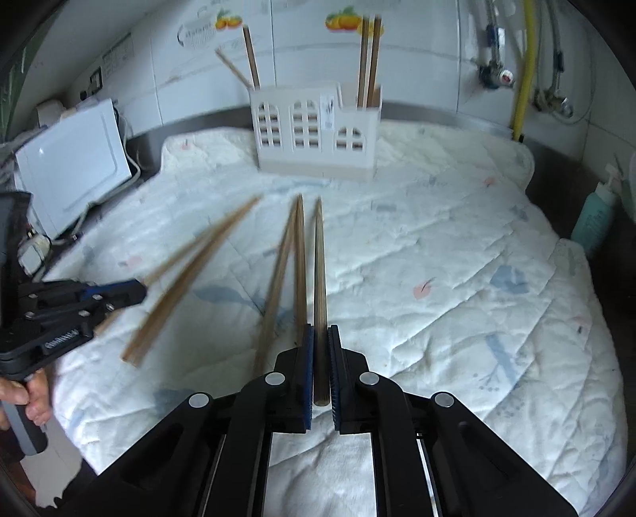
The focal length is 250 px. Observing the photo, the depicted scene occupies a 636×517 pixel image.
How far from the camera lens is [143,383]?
0.123 meters

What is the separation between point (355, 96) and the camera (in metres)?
0.263

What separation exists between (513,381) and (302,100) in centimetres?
37.0

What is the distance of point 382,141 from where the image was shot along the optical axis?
0.359 m

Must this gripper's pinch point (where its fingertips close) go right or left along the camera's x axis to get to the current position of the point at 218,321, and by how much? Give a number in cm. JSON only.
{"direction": "left", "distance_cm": 7.2}

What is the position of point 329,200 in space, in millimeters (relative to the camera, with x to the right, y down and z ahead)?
(14, -84, 284)

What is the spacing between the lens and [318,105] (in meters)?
0.269

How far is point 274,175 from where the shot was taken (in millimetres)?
358

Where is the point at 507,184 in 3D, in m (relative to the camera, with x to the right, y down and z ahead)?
(0.344, -0.156, 0.323)

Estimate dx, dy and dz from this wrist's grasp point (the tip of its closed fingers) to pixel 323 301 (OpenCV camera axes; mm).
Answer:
(2, -18, 16)

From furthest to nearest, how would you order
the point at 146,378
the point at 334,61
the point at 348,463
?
the point at 334,61, the point at 146,378, the point at 348,463

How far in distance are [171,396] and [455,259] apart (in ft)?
0.818

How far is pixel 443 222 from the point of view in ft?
0.805

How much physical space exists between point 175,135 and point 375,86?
18.17 inches

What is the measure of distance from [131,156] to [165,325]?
0.658m

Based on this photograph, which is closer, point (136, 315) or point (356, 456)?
point (356, 456)

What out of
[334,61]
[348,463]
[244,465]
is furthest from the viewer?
[334,61]

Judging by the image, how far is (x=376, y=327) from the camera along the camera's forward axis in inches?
6.05

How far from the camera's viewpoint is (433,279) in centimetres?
18.3

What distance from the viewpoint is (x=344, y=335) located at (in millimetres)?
151

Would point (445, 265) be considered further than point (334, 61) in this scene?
No

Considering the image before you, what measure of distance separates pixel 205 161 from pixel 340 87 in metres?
0.327

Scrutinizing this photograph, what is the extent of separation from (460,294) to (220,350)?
18.1 centimetres

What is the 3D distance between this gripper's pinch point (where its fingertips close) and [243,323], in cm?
6.2

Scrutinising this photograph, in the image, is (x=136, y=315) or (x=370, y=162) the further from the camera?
(x=370, y=162)

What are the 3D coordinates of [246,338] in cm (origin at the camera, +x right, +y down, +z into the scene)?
(-4.7, 4.5, 15.3)

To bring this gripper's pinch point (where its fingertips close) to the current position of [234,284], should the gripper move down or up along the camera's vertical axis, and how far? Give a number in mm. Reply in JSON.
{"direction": "up", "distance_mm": 25}
